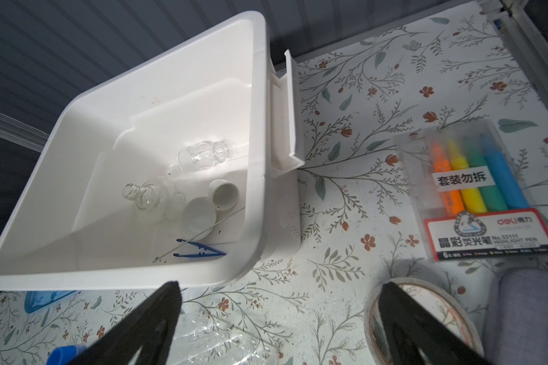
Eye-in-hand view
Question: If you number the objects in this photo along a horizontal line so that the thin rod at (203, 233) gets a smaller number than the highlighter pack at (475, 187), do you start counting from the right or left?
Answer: left

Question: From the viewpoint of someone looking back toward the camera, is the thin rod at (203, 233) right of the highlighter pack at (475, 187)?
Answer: yes

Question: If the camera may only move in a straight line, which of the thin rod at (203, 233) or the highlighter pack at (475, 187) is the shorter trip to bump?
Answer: the highlighter pack

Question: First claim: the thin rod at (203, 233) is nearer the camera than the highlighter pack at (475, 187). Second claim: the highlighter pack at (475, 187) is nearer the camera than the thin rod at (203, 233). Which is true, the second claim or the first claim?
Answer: the second claim

